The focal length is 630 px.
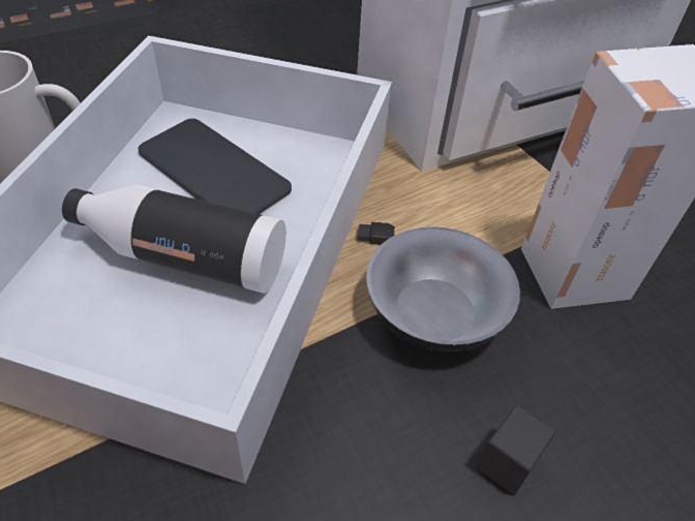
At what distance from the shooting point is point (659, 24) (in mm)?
613

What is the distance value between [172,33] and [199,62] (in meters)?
0.192

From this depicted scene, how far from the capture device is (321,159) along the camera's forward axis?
2.079 feet

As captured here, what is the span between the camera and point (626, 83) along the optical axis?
399 millimetres

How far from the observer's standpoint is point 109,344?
18.71 inches

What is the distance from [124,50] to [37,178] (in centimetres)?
31.4

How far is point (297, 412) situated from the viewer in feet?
1.477

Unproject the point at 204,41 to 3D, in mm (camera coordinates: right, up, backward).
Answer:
(-181, 276, -782)

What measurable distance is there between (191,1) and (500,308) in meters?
2.217

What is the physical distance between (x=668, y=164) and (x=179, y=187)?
0.411 meters

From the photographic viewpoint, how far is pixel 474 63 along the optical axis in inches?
21.40

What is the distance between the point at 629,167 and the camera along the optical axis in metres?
0.414

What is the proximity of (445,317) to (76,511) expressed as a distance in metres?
0.300

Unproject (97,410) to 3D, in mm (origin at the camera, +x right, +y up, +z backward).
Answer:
(-161, -97, -398)

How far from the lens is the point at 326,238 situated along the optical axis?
477 mm

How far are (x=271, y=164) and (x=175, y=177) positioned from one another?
0.313 feet

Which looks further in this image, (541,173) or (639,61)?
(541,173)

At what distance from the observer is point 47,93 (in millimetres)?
557

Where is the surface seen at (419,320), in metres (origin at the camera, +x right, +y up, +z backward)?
(0.057, -0.048, -0.504)
